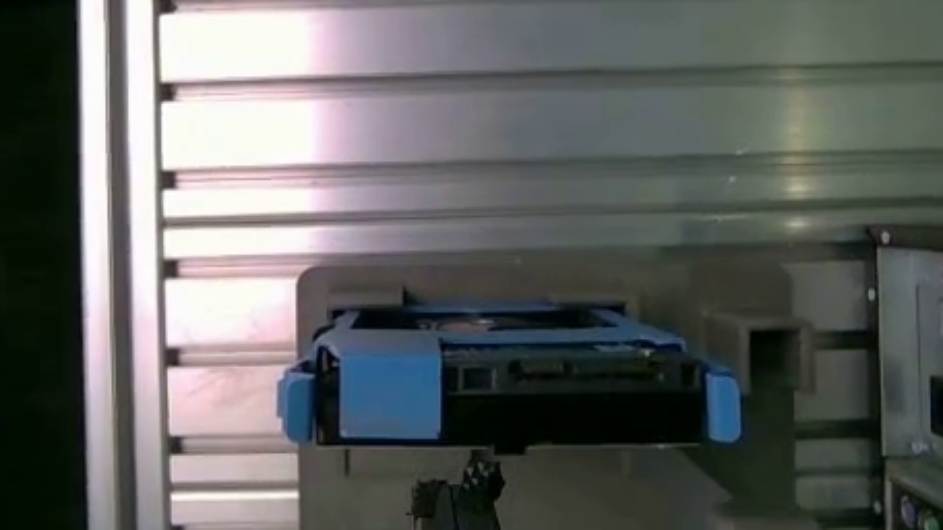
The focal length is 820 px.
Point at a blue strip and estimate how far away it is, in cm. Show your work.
Pixel: (722, 388)
Edge pixels: (723, 369), (723, 442)
Apparent span = 442 - 369 = 73 px
Actual span ≈ 1.8 cm
Depth = focal length · actual span / apparent span = 820 · 1.8 / 73 = 20.2 cm
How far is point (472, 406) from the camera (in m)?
0.21
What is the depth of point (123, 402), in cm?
36.9
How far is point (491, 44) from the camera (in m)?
0.37
